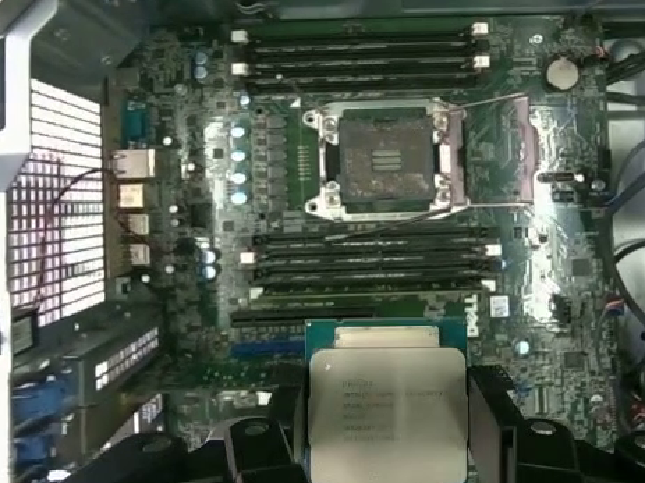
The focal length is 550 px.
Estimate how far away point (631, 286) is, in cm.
36.5
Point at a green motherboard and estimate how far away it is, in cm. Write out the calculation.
Location: (376, 169)
Opposite edges: (130, 239), (595, 230)
Apparent size = √((595 − 130)² + (239 − 230)²) = 465 px
Real size ≈ 29.1 cm
Distance = focal length × real size / apparent size = 550 × 29.1 / 465 = 34.4 cm
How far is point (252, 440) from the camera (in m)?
0.103
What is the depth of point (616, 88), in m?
0.373
